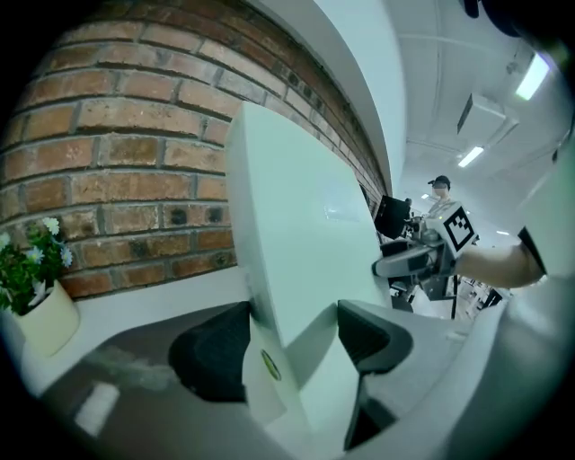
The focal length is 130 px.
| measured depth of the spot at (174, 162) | 7.2 inches |
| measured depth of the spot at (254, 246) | 2.8 inches |
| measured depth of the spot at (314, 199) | 4.0 inches |
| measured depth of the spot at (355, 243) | 4.8 inches |
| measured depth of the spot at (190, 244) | 10.1 inches |
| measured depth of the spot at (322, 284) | 3.5 inches |
